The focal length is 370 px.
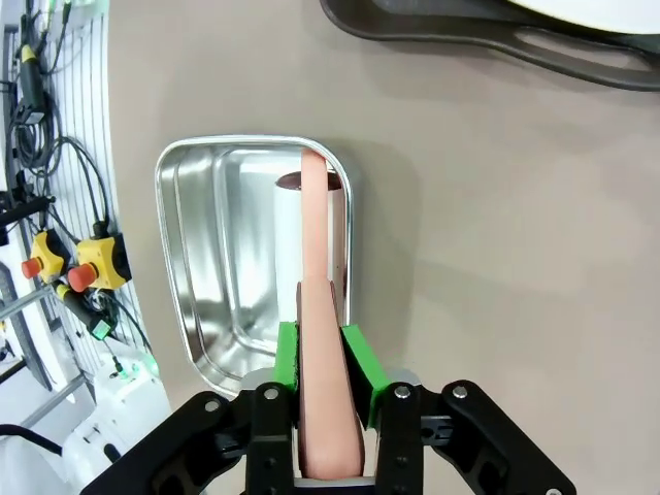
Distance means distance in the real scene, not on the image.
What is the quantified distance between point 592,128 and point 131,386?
29.39 inches

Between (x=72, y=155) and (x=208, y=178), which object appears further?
(x=72, y=155)

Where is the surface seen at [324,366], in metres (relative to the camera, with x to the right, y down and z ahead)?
(-0.003, 0.040, 0.128)

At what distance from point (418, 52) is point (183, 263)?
20.2 cm

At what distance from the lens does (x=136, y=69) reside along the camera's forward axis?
0.254 meters

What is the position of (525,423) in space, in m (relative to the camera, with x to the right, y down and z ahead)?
(0.154, 0.134, 0.248)

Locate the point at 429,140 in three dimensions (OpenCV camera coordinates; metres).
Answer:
(0.057, -0.066, 0.204)

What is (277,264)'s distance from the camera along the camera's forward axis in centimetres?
21.2

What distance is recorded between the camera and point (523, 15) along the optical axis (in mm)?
154

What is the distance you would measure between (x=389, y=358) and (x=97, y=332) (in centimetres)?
57.2

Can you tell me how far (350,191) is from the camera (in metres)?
0.173

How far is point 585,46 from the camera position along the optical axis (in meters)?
0.150

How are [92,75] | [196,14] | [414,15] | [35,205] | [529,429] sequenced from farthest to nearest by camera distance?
[35,205]
[92,75]
[529,429]
[196,14]
[414,15]

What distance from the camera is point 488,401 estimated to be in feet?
0.347

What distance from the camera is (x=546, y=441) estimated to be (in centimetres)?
24.8

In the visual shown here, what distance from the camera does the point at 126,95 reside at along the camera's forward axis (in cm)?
26.7

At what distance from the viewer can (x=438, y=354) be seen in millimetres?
253

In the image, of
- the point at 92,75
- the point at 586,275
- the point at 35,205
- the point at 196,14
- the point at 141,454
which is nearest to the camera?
the point at 141,454

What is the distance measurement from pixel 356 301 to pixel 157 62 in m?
0.241

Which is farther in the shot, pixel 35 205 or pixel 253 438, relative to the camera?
pixel 35 205

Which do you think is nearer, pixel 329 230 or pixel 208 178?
pixel 329 230

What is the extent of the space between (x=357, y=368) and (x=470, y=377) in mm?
158

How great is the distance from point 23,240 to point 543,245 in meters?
0.961
